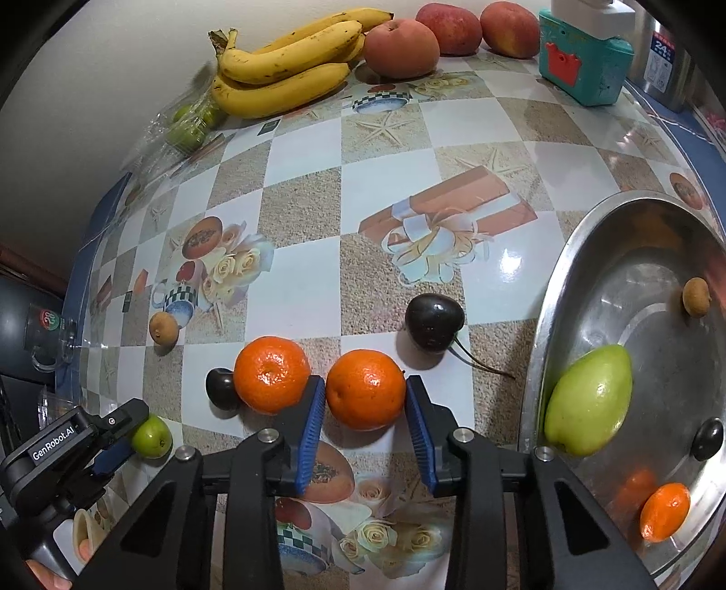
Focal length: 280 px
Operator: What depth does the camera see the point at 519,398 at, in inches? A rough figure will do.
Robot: Somewhere near 4 in.
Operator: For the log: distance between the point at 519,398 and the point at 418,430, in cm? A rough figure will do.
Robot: I get 6 cm.
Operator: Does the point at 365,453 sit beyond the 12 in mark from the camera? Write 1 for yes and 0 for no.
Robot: 0
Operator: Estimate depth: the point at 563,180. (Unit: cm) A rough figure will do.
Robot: Somewhere near 13 cm.
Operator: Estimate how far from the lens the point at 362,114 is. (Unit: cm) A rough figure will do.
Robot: Close to 19 cm.
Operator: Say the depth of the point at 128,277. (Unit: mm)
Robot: Depth: 240 mm.
